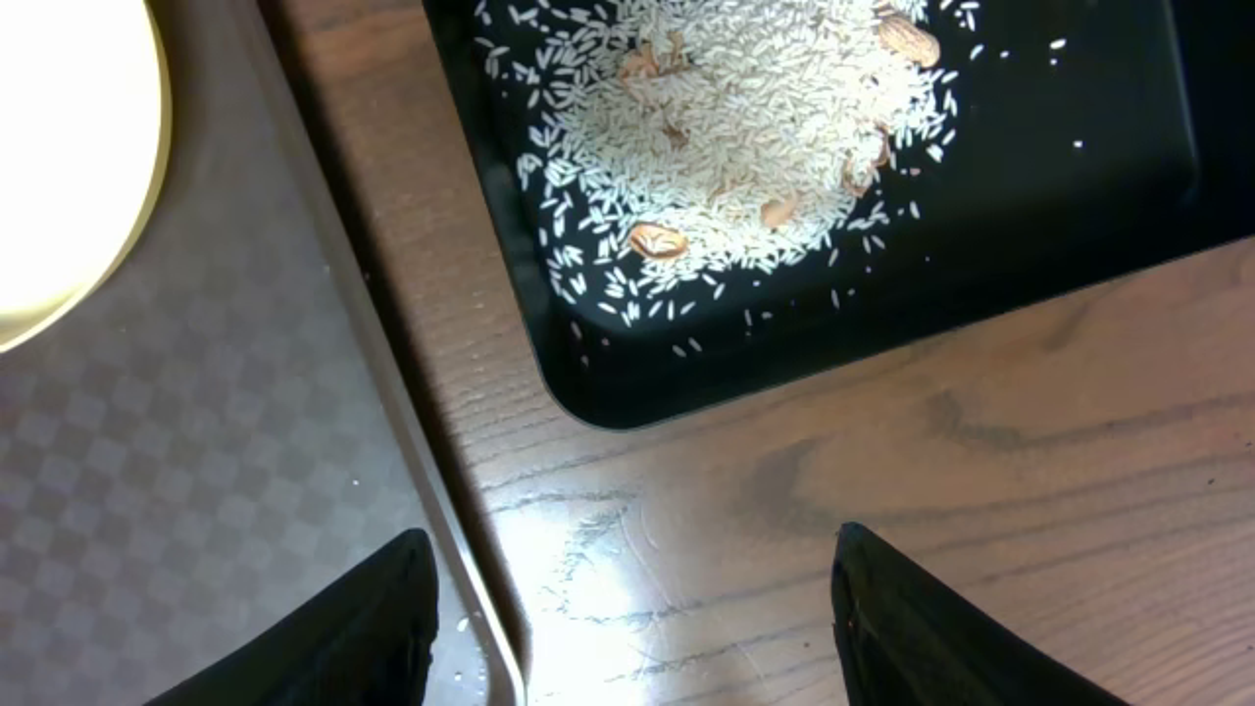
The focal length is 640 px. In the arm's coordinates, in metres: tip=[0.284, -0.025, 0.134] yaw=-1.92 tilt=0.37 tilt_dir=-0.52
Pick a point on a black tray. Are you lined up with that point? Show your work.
Black tray: at (1052, 216)
Spot straight below the gripper: (601, 443)
Offset right in the picture ≈ 0.170 m
Offset up in the picture ≈ 0.077 m
Picture right, in the arm's axes = (cos(yaw), sin(yaw)) = (cos(-1.92), sin(-1.92)) = (-0.342, -0.940)
Picture up, in the arm's axes = (-sin(yaw), cos(yaw)) = (0.940, -0.342)
Move = offset right × picture right + offset up × picture up = 0.170 × (-0.342, -0.940) + 0.077 × (0.940, -0.342) = (0.014, -0.186) m
Goal = tip + move = (0.284, -0.025) + (0.014, -0.186) = (0.298, -0.211) m
Length of the move = √(0.014² + (-0.186)²) = 0.187 m
Lined up (within 0.02 m)? 0.187 ≥ 0.02, so no
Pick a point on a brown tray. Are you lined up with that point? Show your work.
Brown tray: at (220, 467)
Spot straight below the gripper: (601, 443)
Offset right in the picture ≈ -0.137 m
Offset up in the picture ≈ -0.017 m
Picture right, in the arm's axes = (cos(yaw), sin(yaw)) = (cos(-1.92), sin(-1.92)) = (-0.342, -0.940)
Picture up, in the arm's axes = (-sin(yaw), cos(yaw)) = (0.940, -0.342)
Move = offset right × picture right + offset up × picture up = -0.137 × (-0.342, -0.940) + (-0.017) × (0.940, -0.342) = (0.031, 0.135) m
Goal = tip + move = (0.284, -0.025) + (0.031, 0.135) = (0.315, 0.110) m
Length of the move = √(0.031² + 0.135²) = 0.139 m
Lined up (within 0.02 m)? 0.139 ≥ 0.02, so no
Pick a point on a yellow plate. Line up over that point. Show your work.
Yellow plate: at (85, 77)
Spot straight below the gripper: (601, 443)
Offset right in the picture ≈ -0.173 m
Offset up in the picture ≈ 0.118 m
Picture right, in the arm's axes = (cos(yaw), sin(yaw)) = (cos(-1.92), sin(-1.92)) = (-0.342, -0.940)
Picture up, in the arm's axes = (-sin(yaw), cos(yaw)) = (0.940, -0.342)
Move = offset right × picture right + offset up × picture up = -0.173 × (-0.342, -0.940) + 0.118 × (0.940, -0.342) = (0.170, 0.122) m
Goal = tip + move = (0.284, -0.025) + (0.170, 0.122) = (0.454, 0.097) m
Length of the move = √(0.170² + 0.122²) = 0.209 m
Lined up to begin with (within 0.02 m)? 0.209 ≥ 0.02, so no
